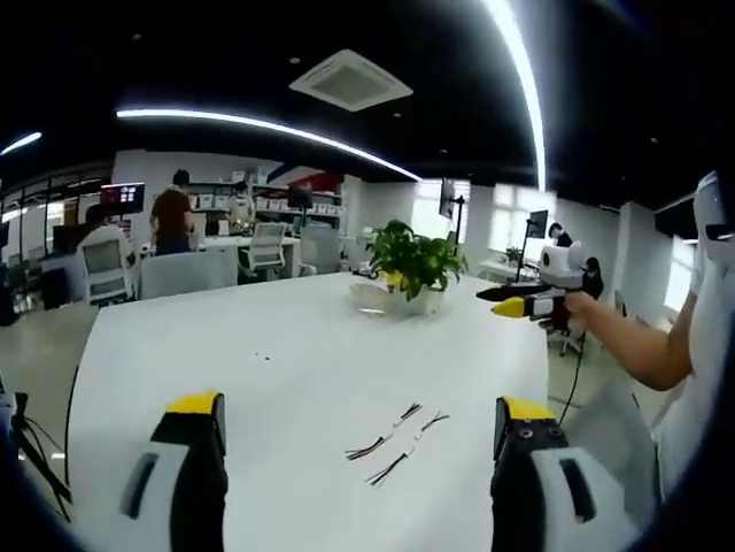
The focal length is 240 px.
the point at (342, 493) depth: 8.8 in
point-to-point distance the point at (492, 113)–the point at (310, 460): 143.1 in
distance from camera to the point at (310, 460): 10.7 in
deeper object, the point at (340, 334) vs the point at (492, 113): the point at (492, 113)
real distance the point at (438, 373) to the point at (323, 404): 11.1 in
